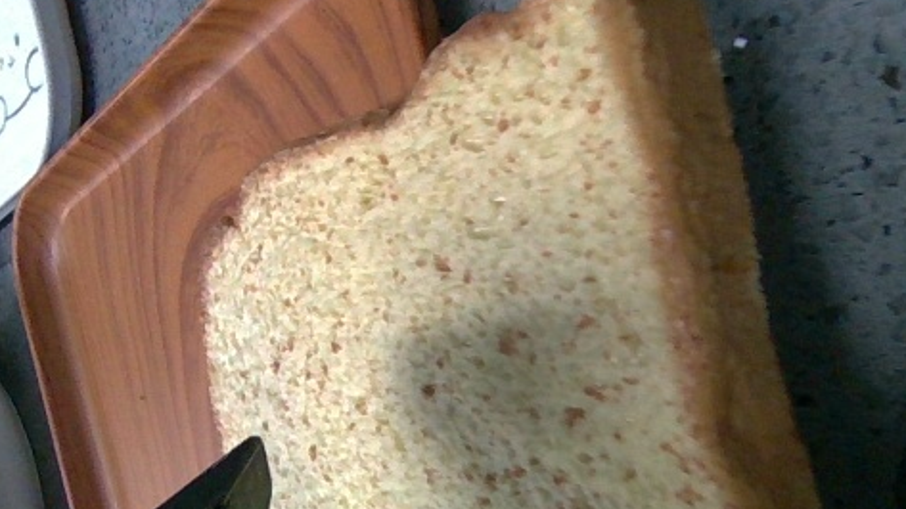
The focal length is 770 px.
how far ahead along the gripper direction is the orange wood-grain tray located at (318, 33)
Around 3.7 inches forward.
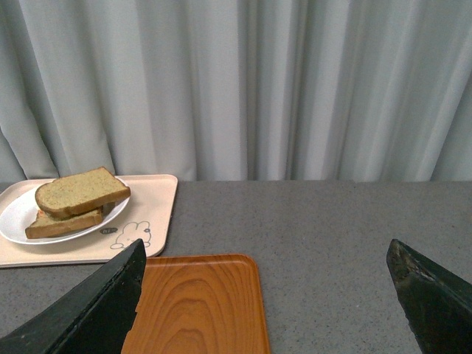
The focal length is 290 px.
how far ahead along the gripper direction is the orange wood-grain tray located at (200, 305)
Around 7.4 inches forward.
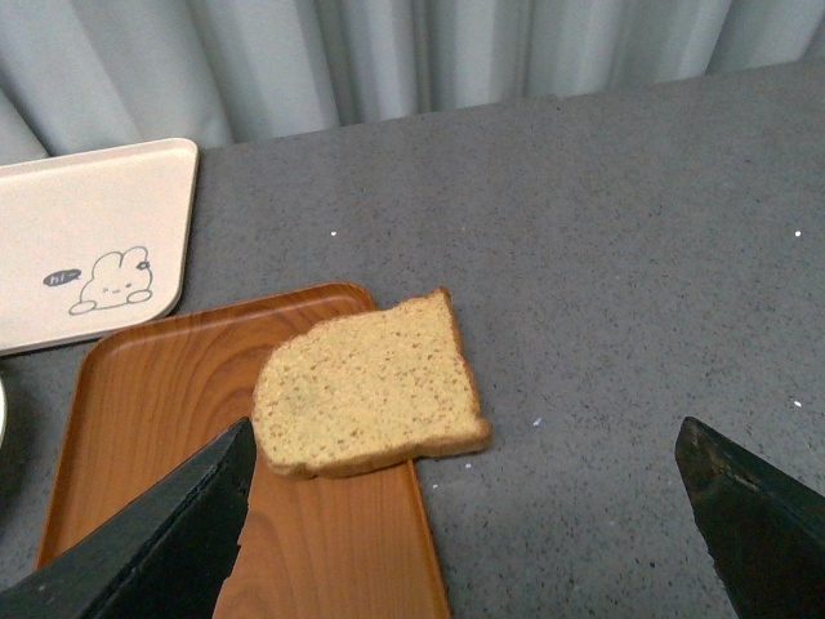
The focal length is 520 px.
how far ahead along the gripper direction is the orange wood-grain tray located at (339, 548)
Around 4.2 inches forward.
